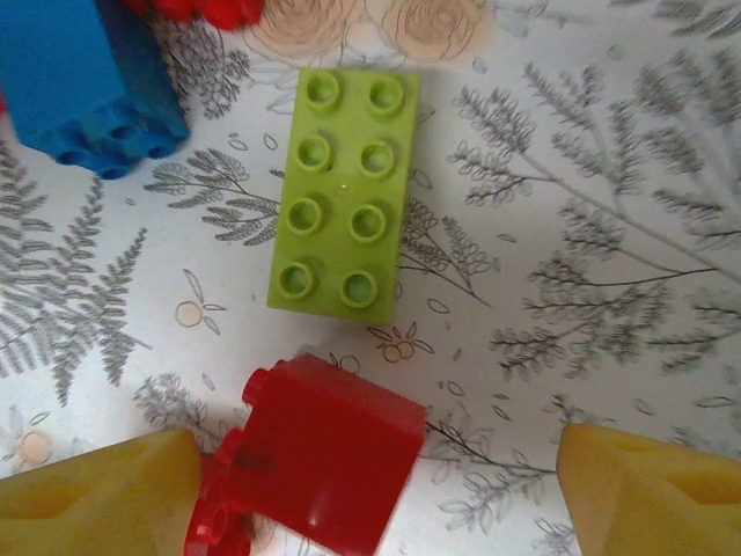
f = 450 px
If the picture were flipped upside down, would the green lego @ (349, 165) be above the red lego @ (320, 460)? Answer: no
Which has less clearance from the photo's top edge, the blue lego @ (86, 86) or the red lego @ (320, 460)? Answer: the blue lego
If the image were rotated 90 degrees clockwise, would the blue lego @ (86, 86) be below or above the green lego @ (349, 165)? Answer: above
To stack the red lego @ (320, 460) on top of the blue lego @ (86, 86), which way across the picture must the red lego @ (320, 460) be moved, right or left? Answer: left
